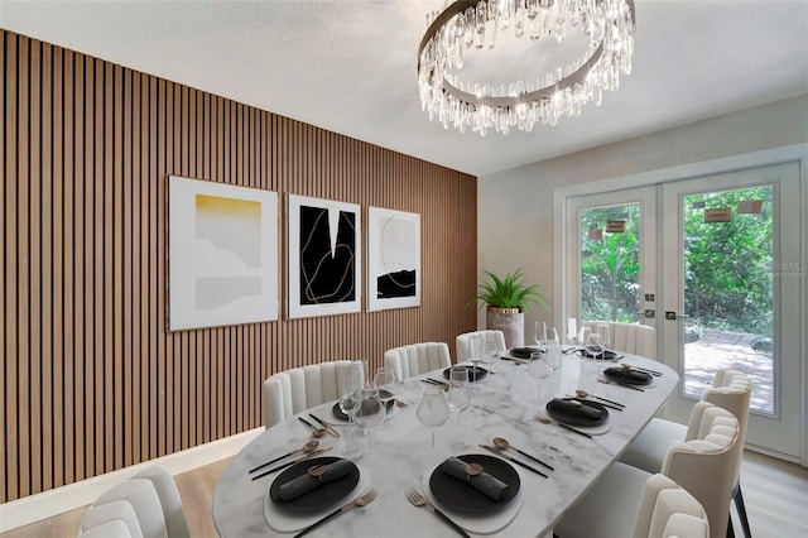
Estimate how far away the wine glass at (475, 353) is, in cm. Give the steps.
Edges: (472, 333), (475, 369)
True size: about 20.9 cm
Apparent size = sqrt((475 - 472)^2 + (369 - 333)^2) = 36 px
Focal length: about 330 px
Depth = focal length * true size / apparent size = 330 * 20.9 / 36 = 191.6 cm
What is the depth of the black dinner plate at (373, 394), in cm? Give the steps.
Edges: (331, 409), (396, 399)
True size: about 26.8 cm
Apparent size = sqrt((396 - 331)^2 + (409 - 399)^2) = 66 px
Depth = focal length * true size / apparent size = 330 * 26.8 / 66 = 134.0 cm
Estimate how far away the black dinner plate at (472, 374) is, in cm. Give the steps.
Edges: (443, 371), (487, 375)
True size: about 24.0 cm
Apparent size = sqrt((487 - 443)^2 + (375 - 371)^2) = 44 px
Depth = focal length * true size / apparent size = 330 * 24.0 / 44 = 180.0 cm
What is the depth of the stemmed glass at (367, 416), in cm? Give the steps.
Edges: (382, 400), (364, 449)
True size: about 17.7 cm
Apparent size = sqrt((382 - 364)^2 + (449 - 400)^2) = 52 px
Depth = focal length * true size / apparent size = 330 * 17.7 / 52 = 112.3 cm
